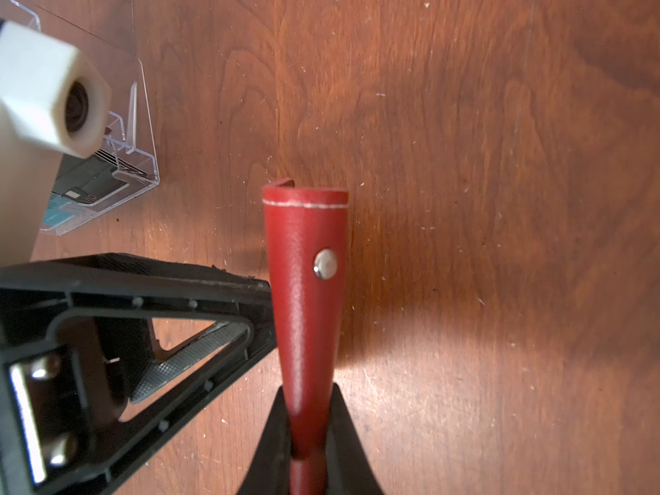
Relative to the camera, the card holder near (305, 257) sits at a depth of 6.4 centimeters.
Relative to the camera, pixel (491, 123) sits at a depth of 12.6 centimeters.
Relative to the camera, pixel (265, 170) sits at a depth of 17.6 centimeters.
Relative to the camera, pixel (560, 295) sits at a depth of 12.1 centimeters.
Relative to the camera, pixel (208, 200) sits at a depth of 19.8 centimeters.
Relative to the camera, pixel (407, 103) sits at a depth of 13.9 centimeters.
